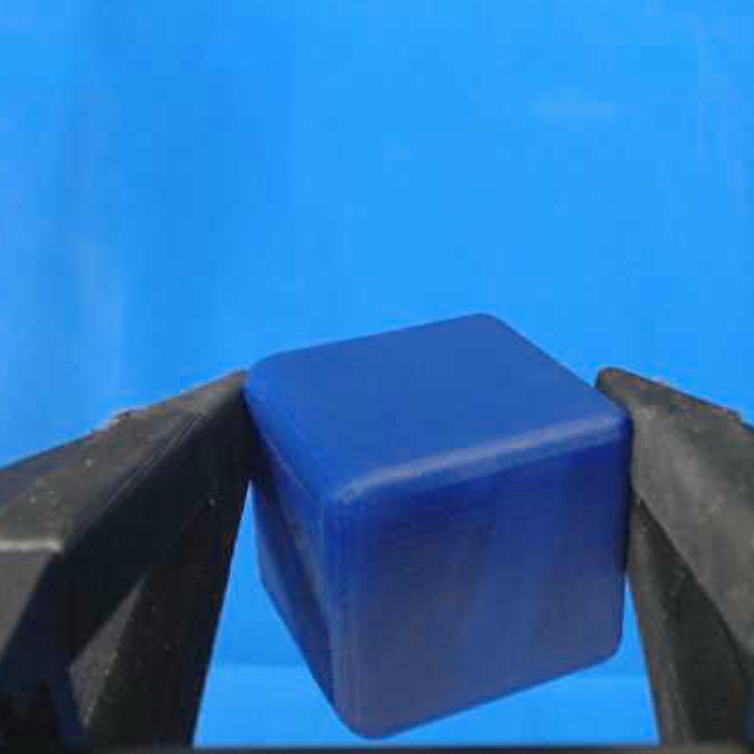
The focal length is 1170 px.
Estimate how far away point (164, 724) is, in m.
0.123
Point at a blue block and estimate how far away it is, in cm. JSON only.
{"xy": [436, 515], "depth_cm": 13.0}
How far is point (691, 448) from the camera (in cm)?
11.5
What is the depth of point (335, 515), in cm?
12.6
